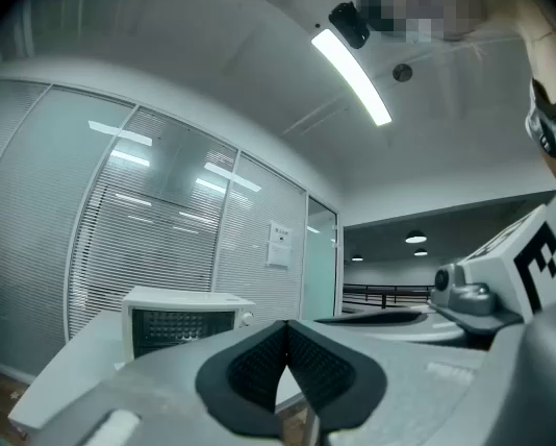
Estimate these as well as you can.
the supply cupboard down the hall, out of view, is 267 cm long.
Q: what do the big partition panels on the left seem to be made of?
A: glass
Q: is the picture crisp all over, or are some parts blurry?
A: some parts are blurry, especially the things close to the camera near the bottom.
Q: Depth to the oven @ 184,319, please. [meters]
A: 0.54 meters
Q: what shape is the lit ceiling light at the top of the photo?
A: a long, thin rectangle
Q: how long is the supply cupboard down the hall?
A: 267 cm
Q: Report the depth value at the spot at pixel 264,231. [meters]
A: 1.62 meters
